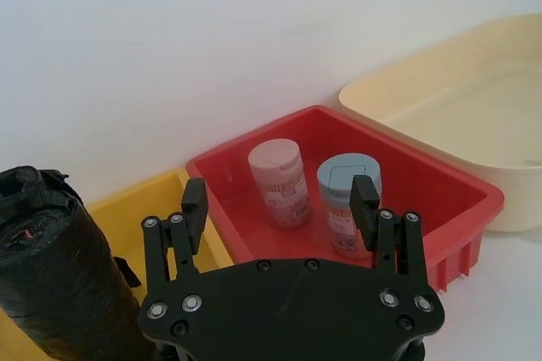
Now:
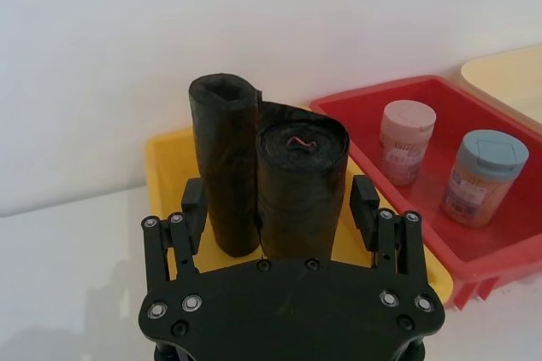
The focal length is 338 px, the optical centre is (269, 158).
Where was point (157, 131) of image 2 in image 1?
hidden
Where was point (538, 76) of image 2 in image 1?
[429, 82]
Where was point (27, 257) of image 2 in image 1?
out of view
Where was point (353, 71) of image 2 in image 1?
[222, 122]
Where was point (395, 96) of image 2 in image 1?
[278, 136]
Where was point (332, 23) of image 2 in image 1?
[178, 83]
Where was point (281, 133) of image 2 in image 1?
[12, 229]
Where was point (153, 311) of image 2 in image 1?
on the gripper
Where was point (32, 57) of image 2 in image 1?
out of view
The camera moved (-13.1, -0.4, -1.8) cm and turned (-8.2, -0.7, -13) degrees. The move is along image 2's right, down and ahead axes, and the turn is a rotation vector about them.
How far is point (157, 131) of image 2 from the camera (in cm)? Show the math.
In image 1: hidden, so can't triangulate
Estimated depth ~ 34.6 cm
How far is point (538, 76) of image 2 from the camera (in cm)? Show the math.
In image 1: (429, 82)
Lens distortion: small
Without the rotation = (429, 82) rotated by (8.2, 0.7, 13) degrees = (459, 70)
Disparity in x = 459 - 538 = -79 px
Pixels from centre = 459 - 269 = 190 px
Depth = (focal length * move right - pixels from centre * move ahead) / disparity = (338 * (-13.1) - 190 * (-1.8)) / (-79) = (-4427.8 - (-342)) / (-79) = -4085.8 / (-79) = 51.7 cm
